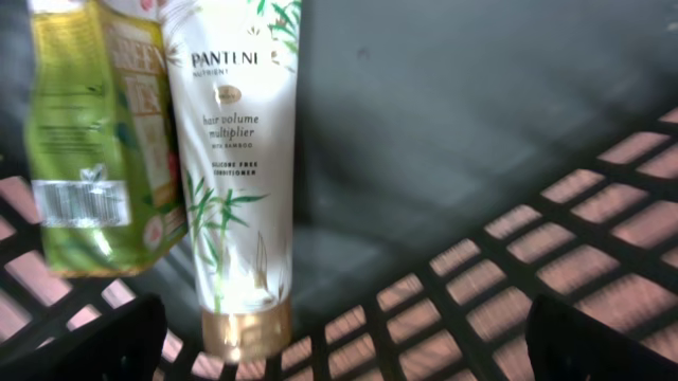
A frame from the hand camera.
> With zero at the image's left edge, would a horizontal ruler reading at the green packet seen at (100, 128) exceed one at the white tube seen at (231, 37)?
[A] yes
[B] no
[B] no
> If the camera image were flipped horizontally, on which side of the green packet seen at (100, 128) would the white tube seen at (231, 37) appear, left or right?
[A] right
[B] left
[B] left
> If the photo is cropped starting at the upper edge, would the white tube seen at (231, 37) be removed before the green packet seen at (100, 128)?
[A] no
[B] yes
[B] yes
